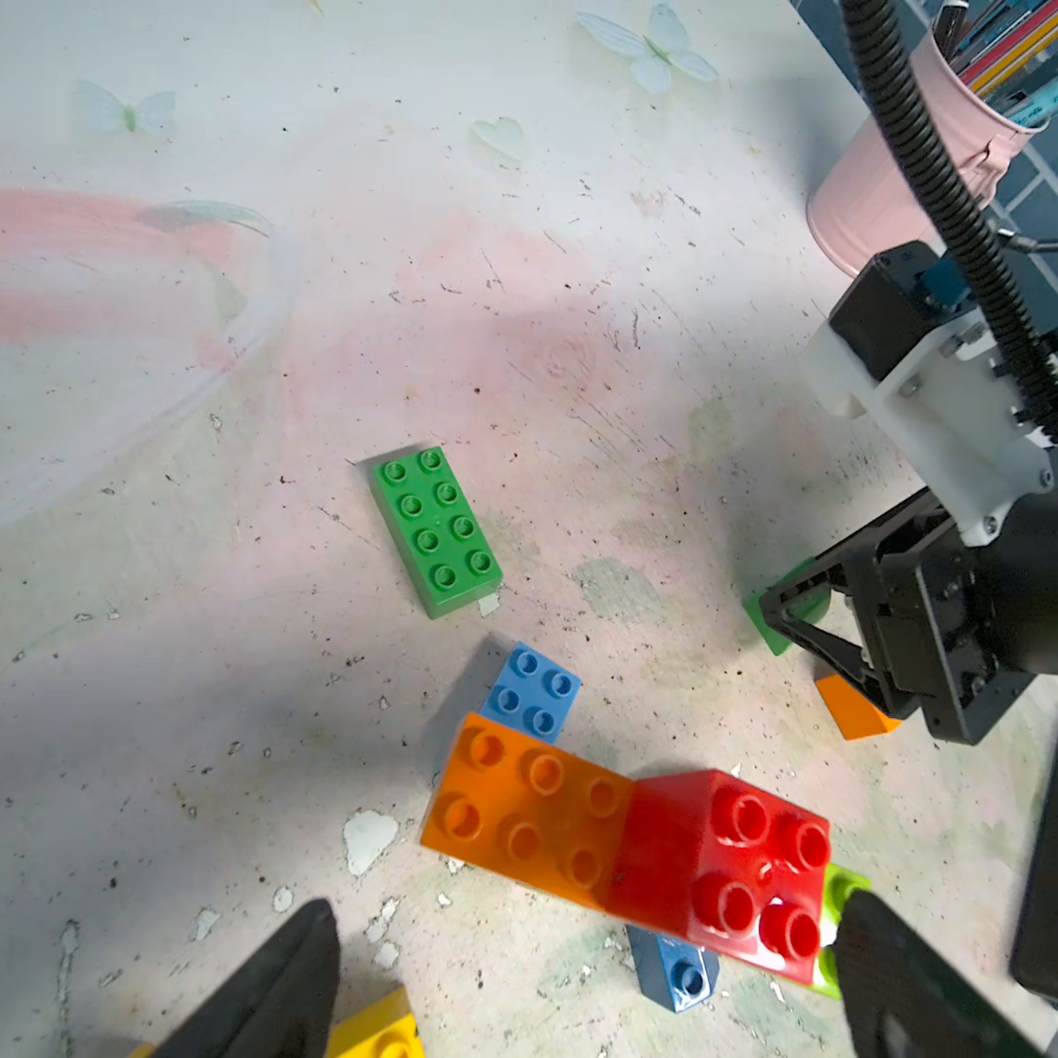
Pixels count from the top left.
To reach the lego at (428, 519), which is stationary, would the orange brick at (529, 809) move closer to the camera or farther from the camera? Farther
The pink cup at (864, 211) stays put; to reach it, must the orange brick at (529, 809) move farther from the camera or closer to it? Farther
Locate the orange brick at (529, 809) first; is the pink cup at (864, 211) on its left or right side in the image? Right
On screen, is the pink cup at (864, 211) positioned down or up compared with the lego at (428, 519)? Up
